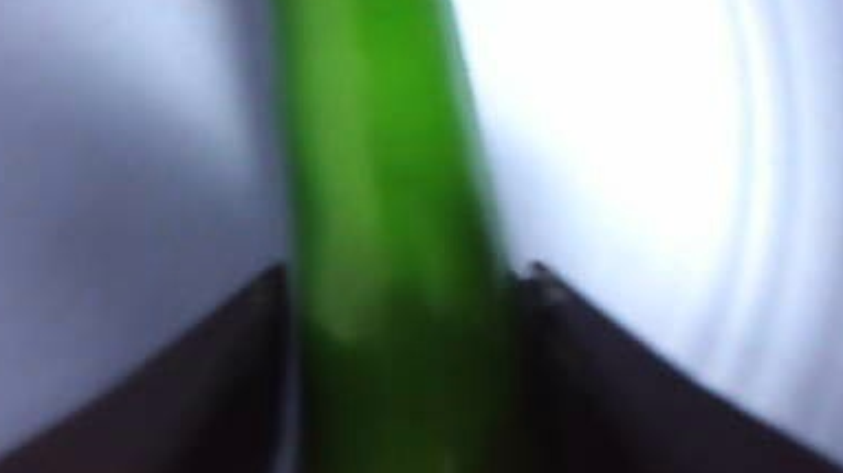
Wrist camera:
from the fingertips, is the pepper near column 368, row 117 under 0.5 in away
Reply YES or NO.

NO

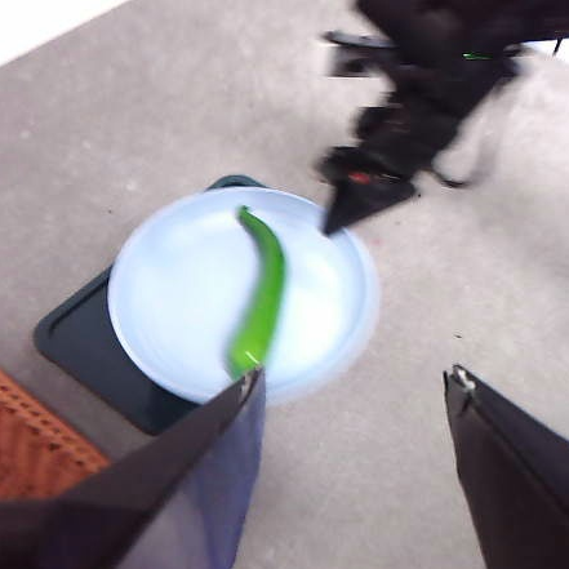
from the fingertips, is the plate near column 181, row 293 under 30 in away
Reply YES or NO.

YES

